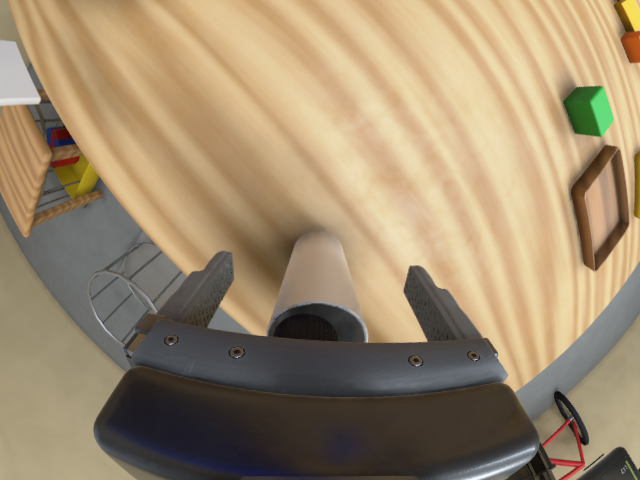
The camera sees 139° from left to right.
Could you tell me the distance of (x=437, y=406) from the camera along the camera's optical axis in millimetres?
50

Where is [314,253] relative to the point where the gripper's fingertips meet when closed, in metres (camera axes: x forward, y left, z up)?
(0.037, 0.005, 0.011)

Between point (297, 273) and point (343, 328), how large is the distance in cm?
5.5

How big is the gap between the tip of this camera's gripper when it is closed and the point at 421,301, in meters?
0.063

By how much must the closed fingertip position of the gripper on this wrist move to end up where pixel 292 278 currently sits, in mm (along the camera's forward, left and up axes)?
(8, 19, -4)

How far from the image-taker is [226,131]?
22.3cm

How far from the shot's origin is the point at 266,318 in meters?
0.298

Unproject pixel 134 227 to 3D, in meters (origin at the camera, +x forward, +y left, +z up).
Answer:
(1.031, 0.876, 0.059)

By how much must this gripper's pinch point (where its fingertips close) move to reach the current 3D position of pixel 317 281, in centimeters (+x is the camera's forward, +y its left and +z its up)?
(-0.6, 0.2, -0.4)

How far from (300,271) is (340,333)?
55 millimetres

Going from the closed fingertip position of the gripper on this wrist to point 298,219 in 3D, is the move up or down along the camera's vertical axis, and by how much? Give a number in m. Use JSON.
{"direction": "up", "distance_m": 0.041}

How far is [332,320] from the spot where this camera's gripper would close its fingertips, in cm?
5.8

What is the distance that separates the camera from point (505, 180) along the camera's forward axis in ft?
0.780

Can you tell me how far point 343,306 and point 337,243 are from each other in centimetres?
11.0

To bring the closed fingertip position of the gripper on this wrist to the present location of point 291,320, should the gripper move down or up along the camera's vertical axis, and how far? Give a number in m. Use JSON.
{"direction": "down", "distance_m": 0.022}

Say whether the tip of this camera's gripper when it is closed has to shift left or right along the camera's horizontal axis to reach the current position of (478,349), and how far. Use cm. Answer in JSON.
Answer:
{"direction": "right", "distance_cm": 5.1}

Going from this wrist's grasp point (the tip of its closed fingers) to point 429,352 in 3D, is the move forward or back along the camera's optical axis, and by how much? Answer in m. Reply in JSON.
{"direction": "back", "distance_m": 0.093}

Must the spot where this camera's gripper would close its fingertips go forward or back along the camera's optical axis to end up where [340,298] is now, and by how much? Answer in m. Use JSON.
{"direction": "back", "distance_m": 0.019}

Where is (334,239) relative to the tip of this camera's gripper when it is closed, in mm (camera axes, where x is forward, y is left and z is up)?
(84, -13, 21)

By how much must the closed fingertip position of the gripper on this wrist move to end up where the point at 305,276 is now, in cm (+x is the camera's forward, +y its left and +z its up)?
(0.2, 1.0, -0.2)
